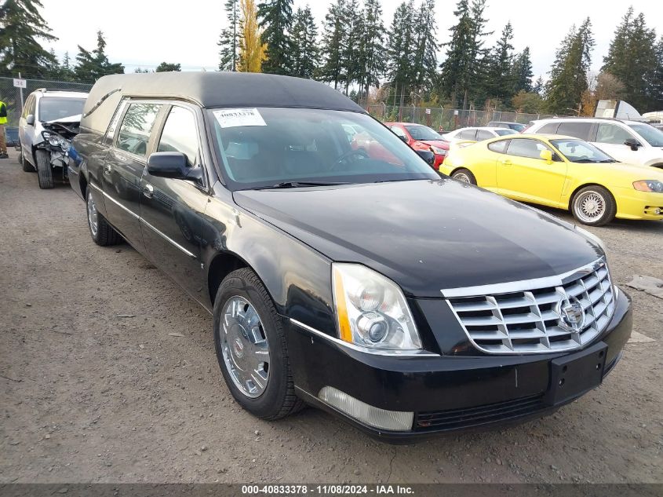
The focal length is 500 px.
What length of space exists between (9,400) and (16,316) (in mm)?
1262

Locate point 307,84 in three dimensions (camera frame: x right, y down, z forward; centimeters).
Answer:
(-19, -135, 416)

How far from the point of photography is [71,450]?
2.42 metres

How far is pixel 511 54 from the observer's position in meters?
74.8

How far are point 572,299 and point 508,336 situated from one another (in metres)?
0.42

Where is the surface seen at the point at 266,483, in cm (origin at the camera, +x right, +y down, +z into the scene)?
(-29, 105, 226)

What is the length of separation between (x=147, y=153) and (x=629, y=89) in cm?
8928

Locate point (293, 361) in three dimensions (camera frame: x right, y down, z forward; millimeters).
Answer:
(-171, 512, 2285)

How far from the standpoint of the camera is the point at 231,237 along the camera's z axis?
2715 mm

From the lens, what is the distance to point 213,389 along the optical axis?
9.82 ft

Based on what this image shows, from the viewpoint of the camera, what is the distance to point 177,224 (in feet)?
10.8

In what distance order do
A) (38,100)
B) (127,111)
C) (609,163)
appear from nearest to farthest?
(127,111), (609,163), (38,100)

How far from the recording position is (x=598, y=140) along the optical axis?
38.0ft

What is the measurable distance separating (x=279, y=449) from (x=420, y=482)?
2.27 ft

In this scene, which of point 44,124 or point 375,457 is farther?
point 44,124

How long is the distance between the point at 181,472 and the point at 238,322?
0.78 metres

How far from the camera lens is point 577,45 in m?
75.7

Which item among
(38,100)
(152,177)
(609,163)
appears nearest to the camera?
(152,177)

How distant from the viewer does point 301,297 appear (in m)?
2.21

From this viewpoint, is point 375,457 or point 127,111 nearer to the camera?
point 375,457

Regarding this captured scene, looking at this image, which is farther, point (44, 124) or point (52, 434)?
point (44, 124)

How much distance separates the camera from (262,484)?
2.25 m

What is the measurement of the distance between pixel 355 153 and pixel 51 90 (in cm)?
1019
